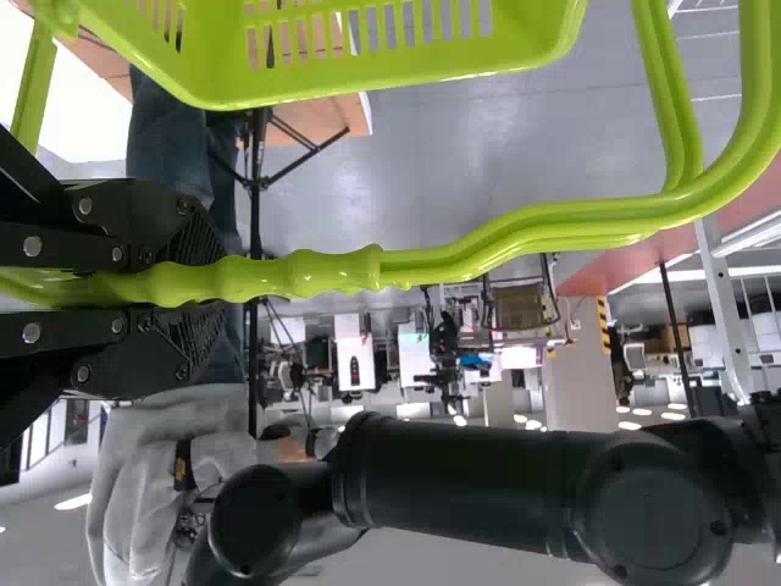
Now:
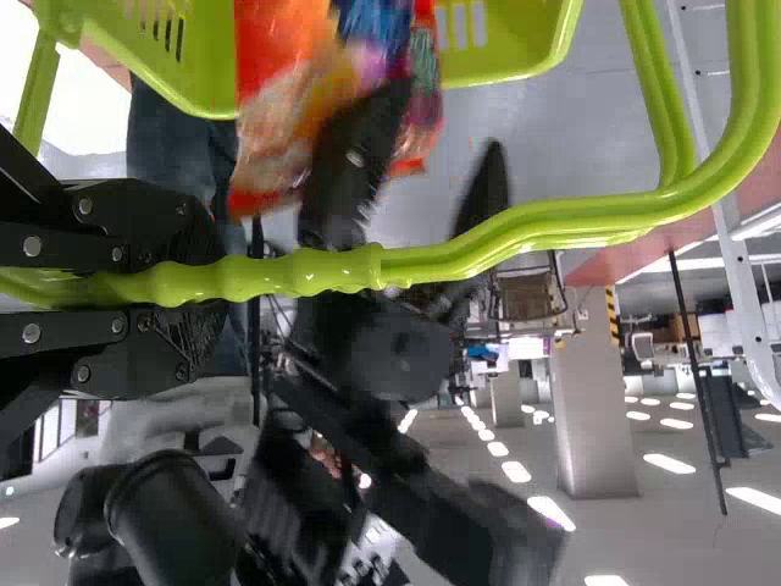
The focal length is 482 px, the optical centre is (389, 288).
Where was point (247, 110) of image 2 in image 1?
moved
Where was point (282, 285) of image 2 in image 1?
moved
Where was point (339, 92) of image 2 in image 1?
moved
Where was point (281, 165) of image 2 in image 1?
moved
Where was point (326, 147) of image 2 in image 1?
moved
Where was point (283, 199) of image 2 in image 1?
moved
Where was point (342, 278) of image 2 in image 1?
moved
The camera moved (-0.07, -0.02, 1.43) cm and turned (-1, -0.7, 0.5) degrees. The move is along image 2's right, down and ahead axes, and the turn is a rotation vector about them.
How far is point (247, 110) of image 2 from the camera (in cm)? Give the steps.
Match in image 1: it moved, so can't triangulate
Depth by eye ≈ 21.3 cm
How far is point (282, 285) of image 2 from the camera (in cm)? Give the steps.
Match in image 1: it moved, so can't triangulate
Depth by eye ≈ 15.5 cm
